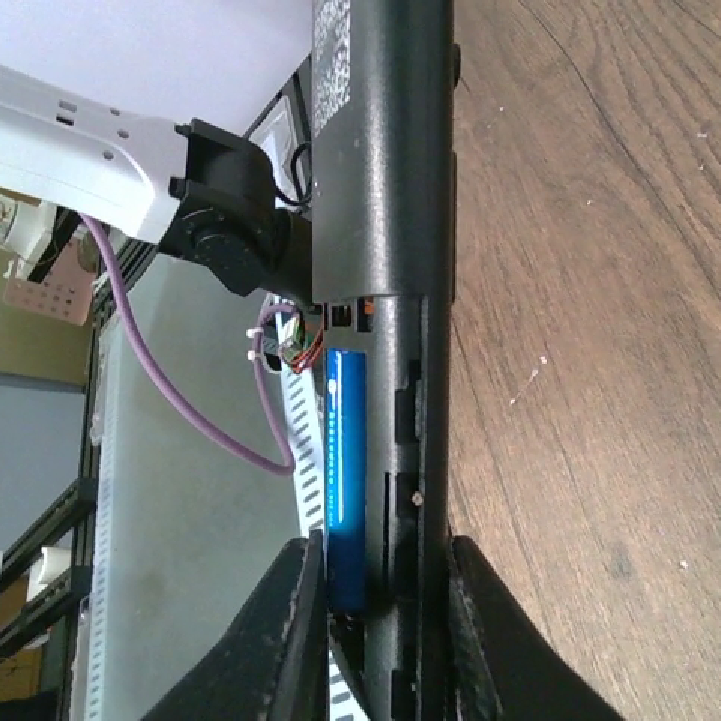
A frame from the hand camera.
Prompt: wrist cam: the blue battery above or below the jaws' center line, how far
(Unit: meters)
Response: Up: 0.022 m.

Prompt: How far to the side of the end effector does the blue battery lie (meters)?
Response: Left: 0.009 m.

